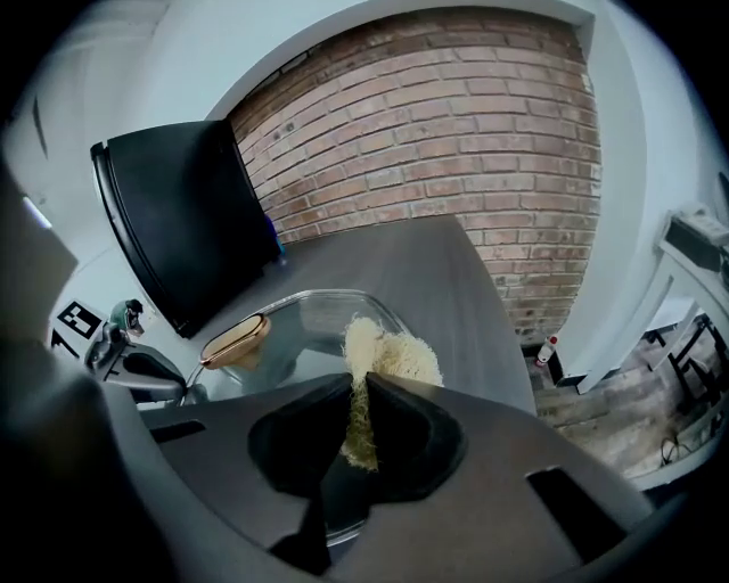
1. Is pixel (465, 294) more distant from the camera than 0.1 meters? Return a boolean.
True
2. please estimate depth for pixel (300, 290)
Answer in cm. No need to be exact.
About 32 centimeters.
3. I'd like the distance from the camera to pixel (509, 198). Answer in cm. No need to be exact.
Approximately 40 centimeters.
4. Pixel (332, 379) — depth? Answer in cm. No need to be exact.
9 centimeters.
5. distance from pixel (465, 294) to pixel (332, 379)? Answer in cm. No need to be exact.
It comes to 18 centimeters.
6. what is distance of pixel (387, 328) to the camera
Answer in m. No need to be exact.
Approximately 0.19 meters.
